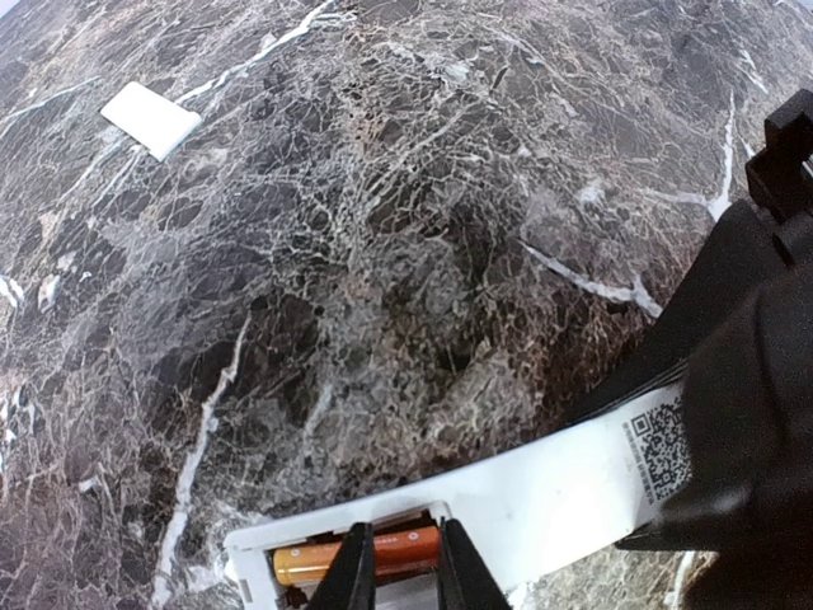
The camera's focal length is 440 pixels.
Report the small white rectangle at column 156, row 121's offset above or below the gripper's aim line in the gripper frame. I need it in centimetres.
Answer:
Up: 9.7 centimetres
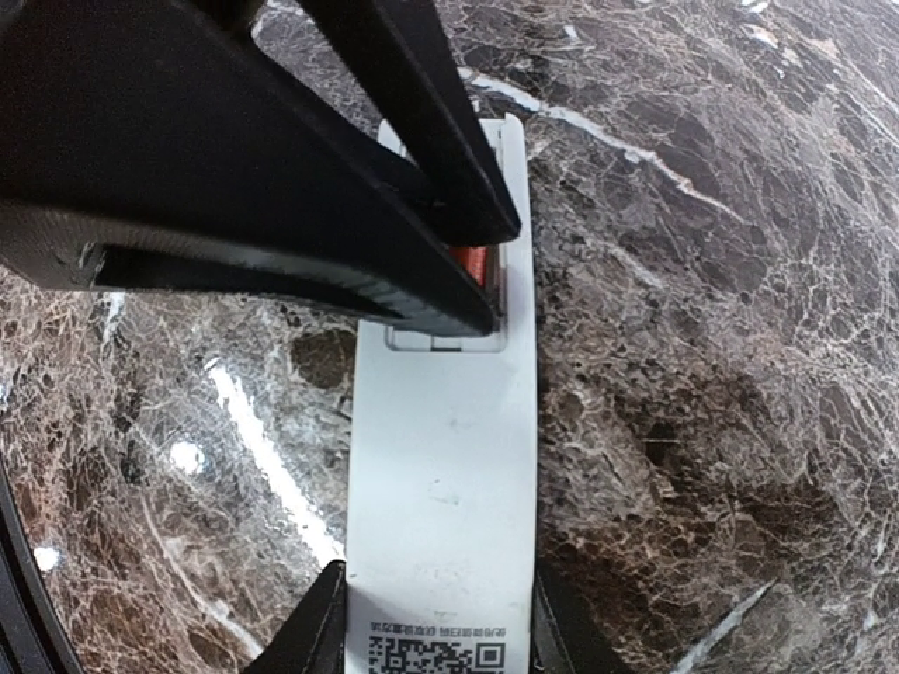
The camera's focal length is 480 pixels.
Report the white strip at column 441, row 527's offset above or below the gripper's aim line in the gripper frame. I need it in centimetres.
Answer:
Up: 2.1 centimetres
